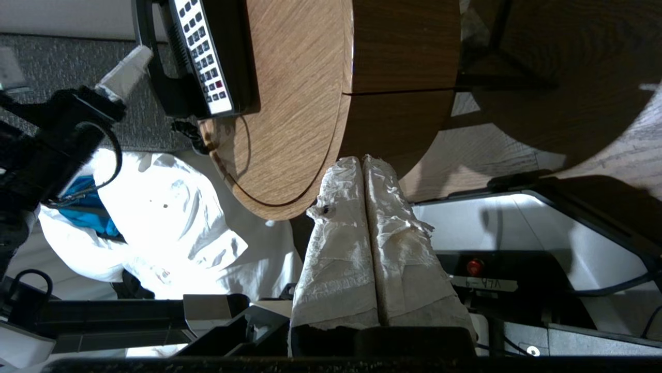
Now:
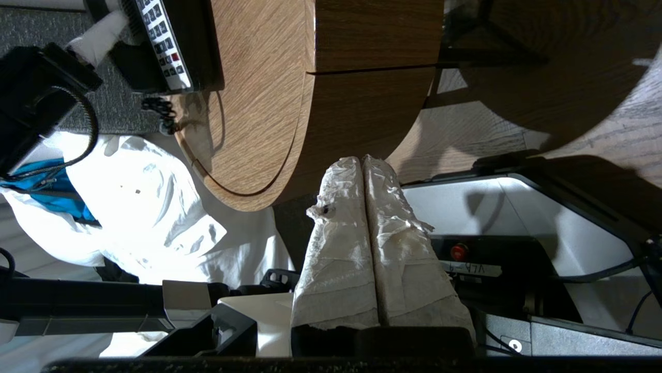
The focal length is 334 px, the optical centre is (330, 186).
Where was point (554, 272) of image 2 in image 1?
[570, 286]
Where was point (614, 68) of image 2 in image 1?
[622, 92]
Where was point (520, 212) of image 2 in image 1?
[534, 227]
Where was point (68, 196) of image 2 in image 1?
[94, 212]
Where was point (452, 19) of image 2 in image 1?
[465, 47]
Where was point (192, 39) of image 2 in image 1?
[234, 67]
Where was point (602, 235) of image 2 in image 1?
[615, 249]
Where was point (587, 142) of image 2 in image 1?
[598, 162]
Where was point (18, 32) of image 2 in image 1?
[70, 60]
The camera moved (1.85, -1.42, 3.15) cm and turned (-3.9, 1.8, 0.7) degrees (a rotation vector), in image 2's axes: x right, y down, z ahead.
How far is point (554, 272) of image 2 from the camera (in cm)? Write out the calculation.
Same point in image 1: (570, 286)
Lens distortion: small
With the camera's turn undone = (570, 286) rotated by (3.9, -1.8, -0.7) degrees = (552, 257)
Disparity in y = 257 − 272 = -15 px
Pixels from centre = 257 − 186 = 71 px
Depth = (focal length × move down − pixels from centre × move ahead) / disparity = (334 × (-1.42) − 71 × 3.15) / (-15) = (-474.28 − 223.65) / (-15) = -697.93 / (-15) = 46.5 cm
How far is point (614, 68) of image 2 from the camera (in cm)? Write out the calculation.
Same point in image 1: (622, 92)
Lens distortion: small
With the camera's turn undone = (622, 92) rotated by (3.9, -1.8, -0.7) degrees = (609, 66)
Disparity in x = 609 − 614 = -5 px, too small to triangulate
Depth by eye ≈ 56.7 cm
